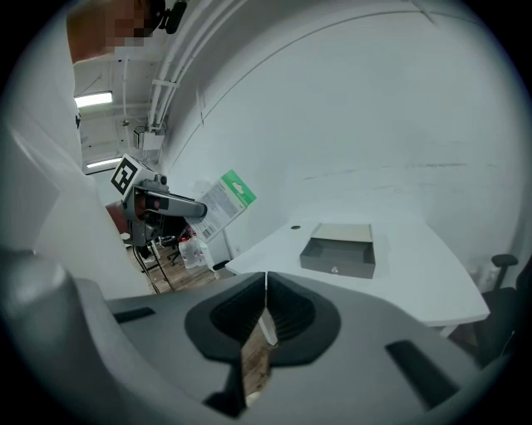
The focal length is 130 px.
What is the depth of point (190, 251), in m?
1.650
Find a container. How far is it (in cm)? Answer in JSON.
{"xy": [340, 251], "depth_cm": 39.6}
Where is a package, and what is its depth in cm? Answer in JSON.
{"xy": [223, 203], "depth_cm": 20.5}
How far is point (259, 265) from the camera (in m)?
0.440
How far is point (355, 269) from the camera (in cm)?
26.8
